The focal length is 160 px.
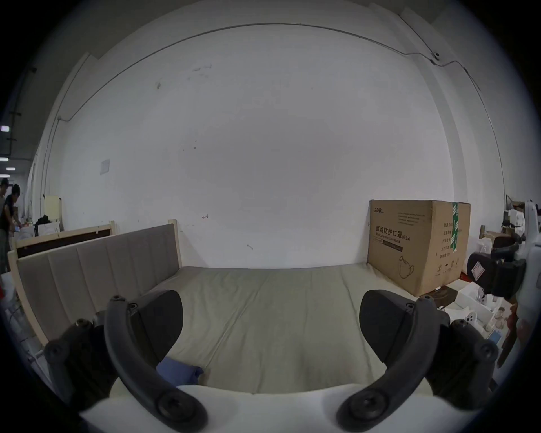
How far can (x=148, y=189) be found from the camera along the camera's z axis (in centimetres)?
112.1

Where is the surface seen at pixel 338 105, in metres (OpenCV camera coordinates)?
(0.549, -0.906, 1.012)

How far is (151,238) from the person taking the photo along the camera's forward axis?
81.5 centimetres

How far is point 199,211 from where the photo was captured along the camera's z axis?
1.127 m

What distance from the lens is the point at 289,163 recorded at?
1.080m

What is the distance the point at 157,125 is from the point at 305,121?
1312 millimetres

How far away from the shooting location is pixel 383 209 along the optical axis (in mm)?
931

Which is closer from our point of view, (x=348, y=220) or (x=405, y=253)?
(x=405, y=253)

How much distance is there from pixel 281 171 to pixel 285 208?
0.838 feet

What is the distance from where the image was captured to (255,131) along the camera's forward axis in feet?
3.495

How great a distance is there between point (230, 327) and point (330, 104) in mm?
1551

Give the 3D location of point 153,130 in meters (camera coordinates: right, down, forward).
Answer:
(-1.088, -0.806, 1.081)

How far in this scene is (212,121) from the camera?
106.8cm

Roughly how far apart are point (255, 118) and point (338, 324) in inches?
52.72

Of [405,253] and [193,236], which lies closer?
[405,253]

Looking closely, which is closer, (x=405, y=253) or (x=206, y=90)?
(x=405, y=253)

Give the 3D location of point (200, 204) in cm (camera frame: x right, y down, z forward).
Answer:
(-52.2, -9.3, 112.2)

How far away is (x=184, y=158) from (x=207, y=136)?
10.09 inches

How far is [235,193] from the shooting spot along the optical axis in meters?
1.110

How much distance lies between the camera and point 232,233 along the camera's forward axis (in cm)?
113.3

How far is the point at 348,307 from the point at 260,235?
2.404 feet
